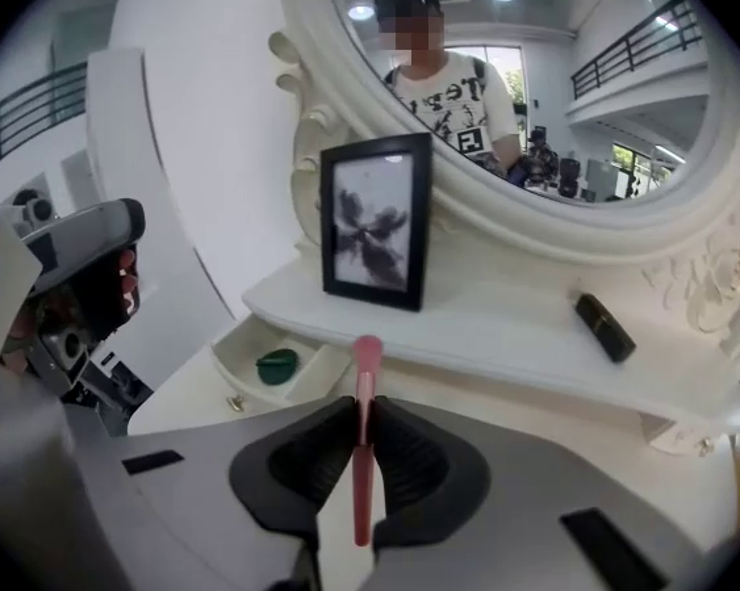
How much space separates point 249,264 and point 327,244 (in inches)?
19.31

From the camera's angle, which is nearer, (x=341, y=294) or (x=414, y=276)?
(x=414, y=276)

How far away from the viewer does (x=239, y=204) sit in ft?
1.378

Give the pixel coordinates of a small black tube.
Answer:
[605, 326]

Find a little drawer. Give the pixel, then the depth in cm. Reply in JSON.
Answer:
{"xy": [243, 346], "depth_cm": 24.2}

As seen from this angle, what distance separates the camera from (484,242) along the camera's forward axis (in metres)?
0.188

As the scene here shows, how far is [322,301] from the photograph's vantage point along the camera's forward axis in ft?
0.714

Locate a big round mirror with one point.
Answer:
(532, 79)

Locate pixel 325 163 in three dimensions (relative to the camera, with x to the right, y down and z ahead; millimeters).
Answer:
(-45, -137, 181)

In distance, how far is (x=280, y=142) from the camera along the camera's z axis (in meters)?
0.270

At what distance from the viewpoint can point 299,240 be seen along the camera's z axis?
0.308 metres

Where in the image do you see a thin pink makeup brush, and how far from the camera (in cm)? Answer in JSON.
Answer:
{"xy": [362, 480], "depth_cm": 9.2}

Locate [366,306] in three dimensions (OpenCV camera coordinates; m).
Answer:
(-0.004, 0.011, 0.202)

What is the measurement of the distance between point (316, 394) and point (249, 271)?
0.560 meters

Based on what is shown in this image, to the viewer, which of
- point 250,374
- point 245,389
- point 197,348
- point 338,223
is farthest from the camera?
point 197,348

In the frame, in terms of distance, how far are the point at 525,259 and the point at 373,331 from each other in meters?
0.170

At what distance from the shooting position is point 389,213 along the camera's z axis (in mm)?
171

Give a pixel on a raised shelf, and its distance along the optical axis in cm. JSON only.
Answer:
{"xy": [493, 343], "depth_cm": 14.5}

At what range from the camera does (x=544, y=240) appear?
0.148 metres

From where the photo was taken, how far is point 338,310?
7.93 inches

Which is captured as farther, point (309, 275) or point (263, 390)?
point (309, 275)

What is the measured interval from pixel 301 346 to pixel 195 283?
0.983 metres
